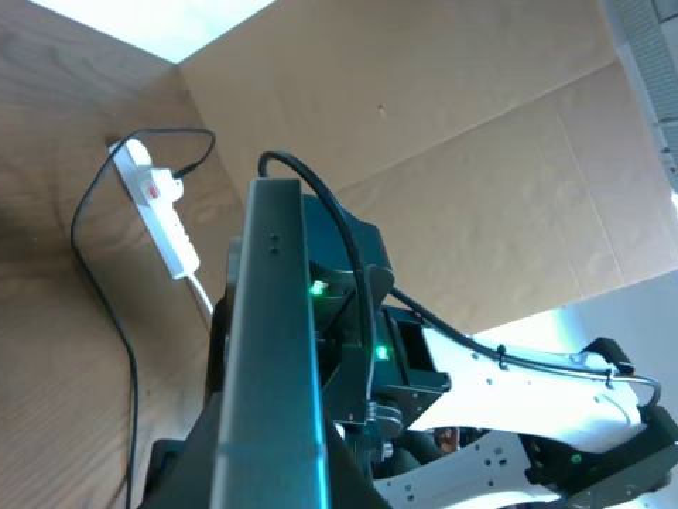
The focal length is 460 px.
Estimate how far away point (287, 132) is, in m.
1.03
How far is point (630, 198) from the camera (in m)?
0.89
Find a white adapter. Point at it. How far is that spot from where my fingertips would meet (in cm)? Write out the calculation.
Where the fingertips would meet: pixel (273, 418), depth ~ 9.5 cm
White adapter: pixel (153, 185), depth ~ 62.2 cm
Forward = object depth - fingertip depth = 62.2 - 9.5 = 52.7 cm
Right of the fingertips ~ -16.8 cm
Down from the fingertips ~ -12.8 cm
Total distance = sqrt(forward**2 + right**2 + down**2) = sqrt(52.7**2 + (-16.8)**2 + (-12.8)**2) = 56.8 cm
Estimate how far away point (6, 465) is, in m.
0.33
